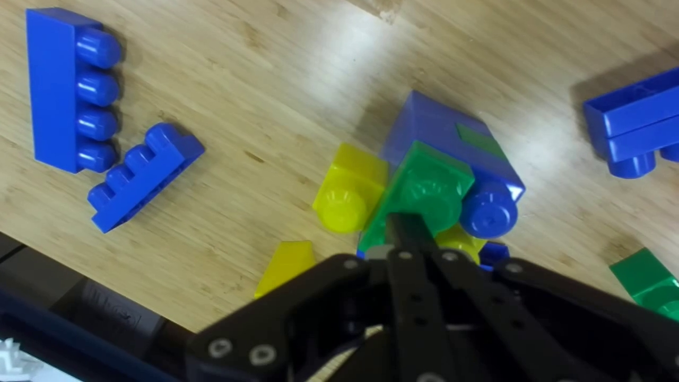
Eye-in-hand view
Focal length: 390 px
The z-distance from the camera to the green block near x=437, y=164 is 0.164 meters.
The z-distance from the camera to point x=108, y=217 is 0.356 meters.
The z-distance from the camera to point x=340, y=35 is 0.278 meters.
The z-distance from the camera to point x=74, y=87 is 0.306 meters.
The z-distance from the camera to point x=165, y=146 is 0.314 meters.
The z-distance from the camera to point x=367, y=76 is 0.288 meters.
